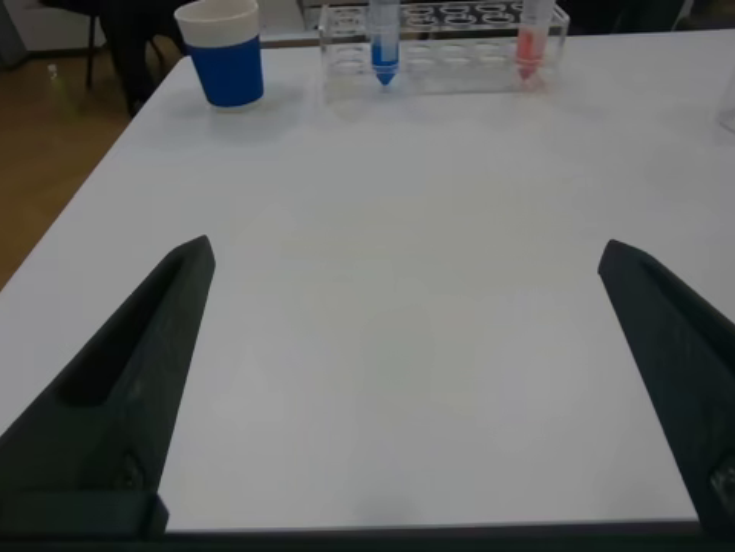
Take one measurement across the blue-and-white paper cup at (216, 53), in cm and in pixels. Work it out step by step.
Physical size ≈ 6.4 cm
Edges: (190, 55), (258, 51)
Apparent size = √((258 - 190)² + (55 - 51)²) = 68 px
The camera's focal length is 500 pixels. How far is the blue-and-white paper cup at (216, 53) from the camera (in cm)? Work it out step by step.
Distance = focal length · physical size / apparent size = 500 · 6.4 / 68 = 47.1 cm
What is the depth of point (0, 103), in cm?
234.0
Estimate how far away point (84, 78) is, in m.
2.538
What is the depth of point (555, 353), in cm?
26.8
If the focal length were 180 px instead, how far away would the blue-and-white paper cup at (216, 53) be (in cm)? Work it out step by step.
Distance = focal length · physical size / apparent size = 180 · 6.4 / 68 = 16.9 cm
